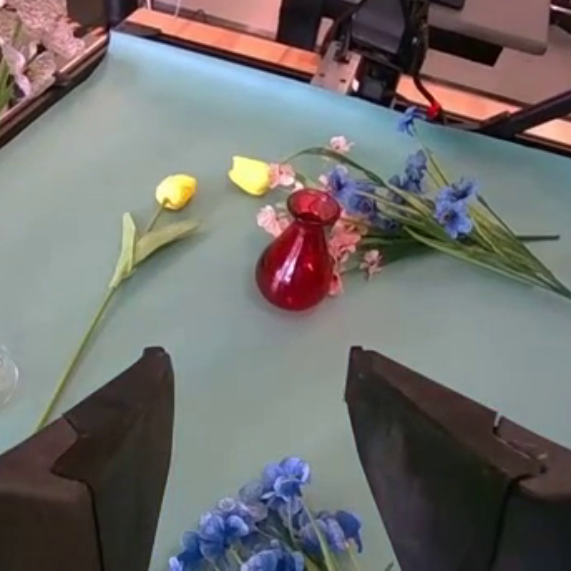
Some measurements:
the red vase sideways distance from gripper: 55 mm right.
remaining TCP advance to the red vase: 332 mm.
